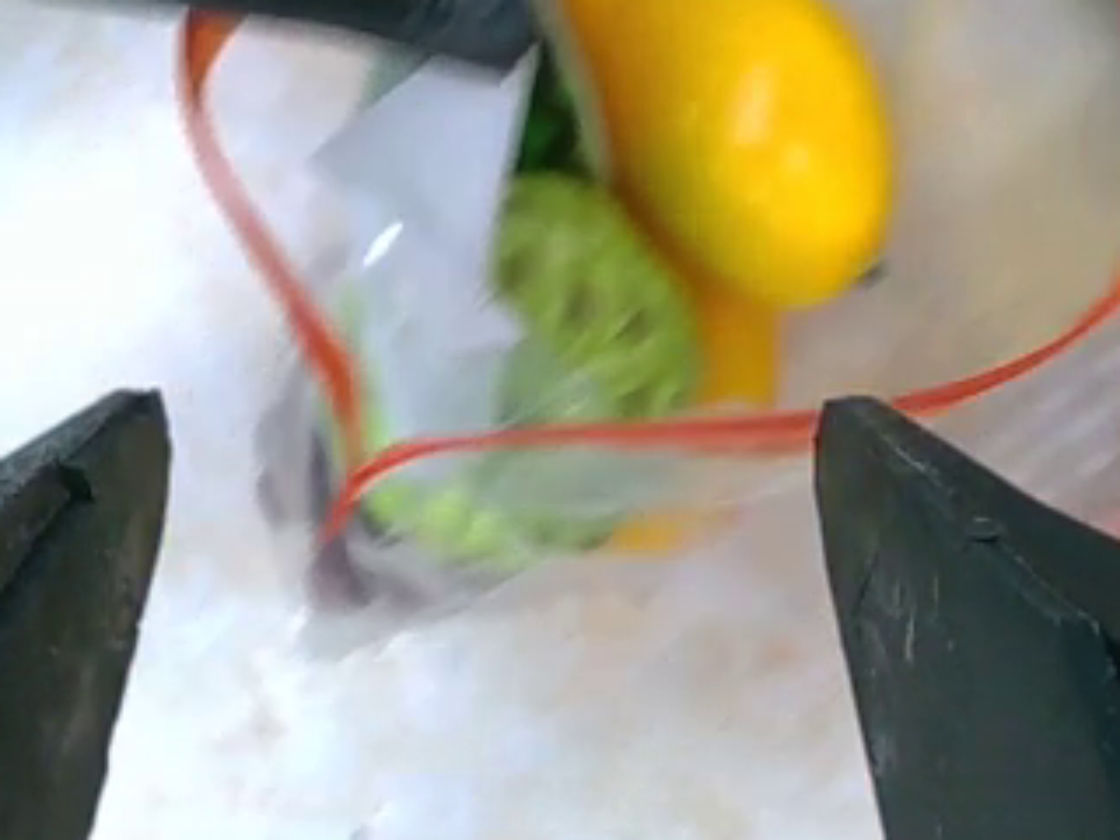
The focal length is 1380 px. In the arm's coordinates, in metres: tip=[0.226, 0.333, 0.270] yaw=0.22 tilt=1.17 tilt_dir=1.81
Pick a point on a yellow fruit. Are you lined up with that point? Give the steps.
Yellow fruit: at (743, 99)
Where the gripper would land, going straight down: (524, 503)
Gap right in the image ≈ 0.046 m
Gap up in the image ≈ 0.087 m
Image right, in the arm's axes = (cos(yaw), sin(yaw)) = (cos(0.22), sin(0.22)) = (0.976, 0.218)
Image up, in the arm's axes = (-sin(yaw), cos(yaw)) = (-0.218, 0.976)
Move = gap right × image right + gap up × image up = 0.046 × (0.976, 0.218) + 0.087 × (-0.218, 0.976) = (0.026, 0.095) m
Target = tip + move = (0.226, 0.333) + (0.026, 0.095) = (0.252, 0.428) m
Length of the move = √(0.026² + 0.095²) = 0.098 m
Lined up (within 0.02 m)? 0.098 ≥ 0.02, so no
